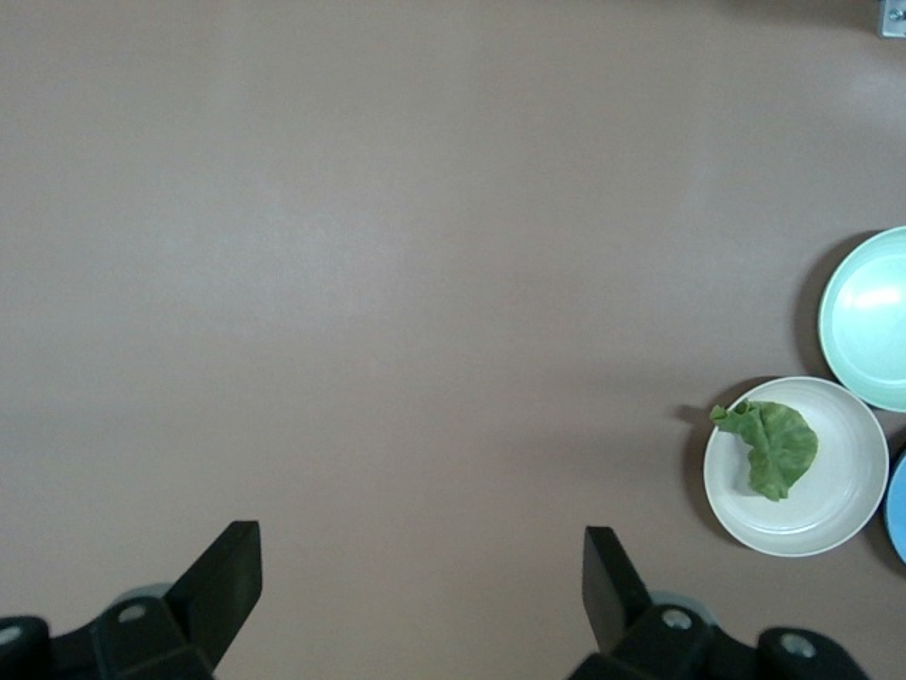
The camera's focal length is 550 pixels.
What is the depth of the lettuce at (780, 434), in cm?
59.1
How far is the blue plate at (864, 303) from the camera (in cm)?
59.0
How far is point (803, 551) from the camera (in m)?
0.60
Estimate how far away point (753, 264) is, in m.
0.60
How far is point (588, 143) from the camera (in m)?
0.59
